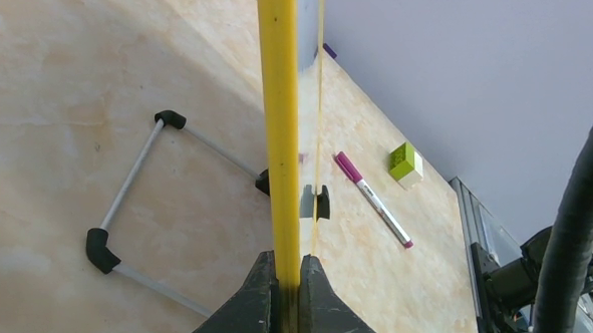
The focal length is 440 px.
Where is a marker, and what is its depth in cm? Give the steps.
Position in the image: (342, 159)
Endpoints: (337, 154), (410, 247)
Size in pixels = sqrt((410 - 337)^2 + (247 - 154)^2) = 118 px
Physical size ≈ 14.3 cm
Depth = focal length * physical size / size in pixels = 440 * 14.3 / 118 = 53.3 cm
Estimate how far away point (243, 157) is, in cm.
38.7
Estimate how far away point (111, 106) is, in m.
0.307
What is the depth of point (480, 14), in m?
0.725
